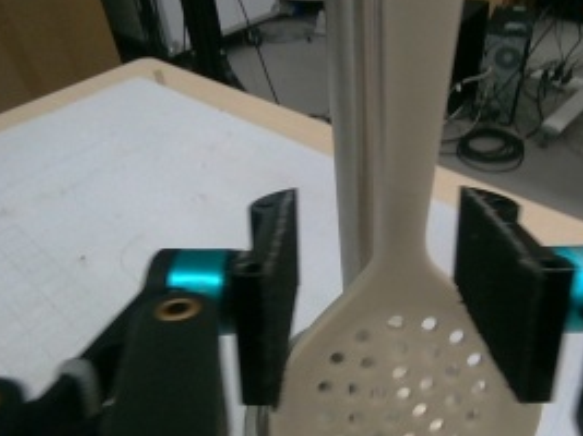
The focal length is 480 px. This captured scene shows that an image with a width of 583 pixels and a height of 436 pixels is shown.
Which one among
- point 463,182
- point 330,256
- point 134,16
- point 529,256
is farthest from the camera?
point 134,16

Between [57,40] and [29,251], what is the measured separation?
169.4cm

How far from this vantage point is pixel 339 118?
0.494 feet

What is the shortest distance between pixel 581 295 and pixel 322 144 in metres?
0.462

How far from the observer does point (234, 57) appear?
7.788 ft

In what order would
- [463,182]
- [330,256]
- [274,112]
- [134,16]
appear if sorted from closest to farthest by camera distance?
[330,256], [463,182], [274,112], [134,16]

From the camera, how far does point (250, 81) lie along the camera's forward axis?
2.144 meters

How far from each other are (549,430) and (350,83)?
0.815 ft

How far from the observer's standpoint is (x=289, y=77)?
84.61 inches

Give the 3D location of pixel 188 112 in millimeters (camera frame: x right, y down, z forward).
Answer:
(-127, -133, 605)

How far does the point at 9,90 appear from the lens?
1.838m

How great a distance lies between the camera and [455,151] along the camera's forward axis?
1589 millimetres

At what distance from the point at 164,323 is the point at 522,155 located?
1.666 meters

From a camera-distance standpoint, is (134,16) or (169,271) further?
(134,16)

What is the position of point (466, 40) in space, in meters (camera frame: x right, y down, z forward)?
(0.597, -0.608, 1.564)

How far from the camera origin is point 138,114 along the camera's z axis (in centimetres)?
61.4

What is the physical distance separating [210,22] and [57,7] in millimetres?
711

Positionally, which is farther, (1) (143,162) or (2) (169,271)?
(1) (143,162)

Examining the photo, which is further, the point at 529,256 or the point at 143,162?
the point at 143,162

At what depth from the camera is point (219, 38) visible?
4.935 ft

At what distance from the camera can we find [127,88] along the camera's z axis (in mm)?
681

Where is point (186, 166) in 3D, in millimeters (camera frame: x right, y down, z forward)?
(-109, -54, 508)

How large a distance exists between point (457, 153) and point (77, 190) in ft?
4.426
